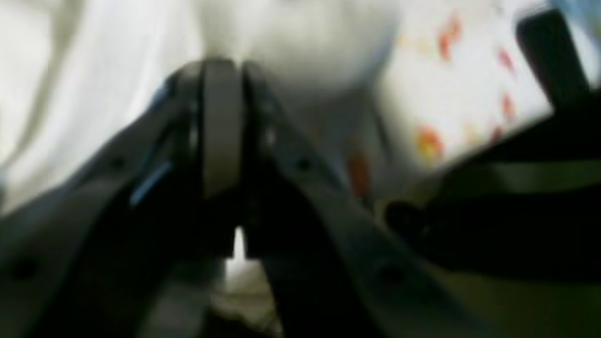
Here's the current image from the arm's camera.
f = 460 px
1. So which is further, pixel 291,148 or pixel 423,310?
Pixel 291,148.
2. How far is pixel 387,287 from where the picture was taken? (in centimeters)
6.4 cm.
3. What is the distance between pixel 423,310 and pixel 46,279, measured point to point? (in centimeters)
4.8 cm.
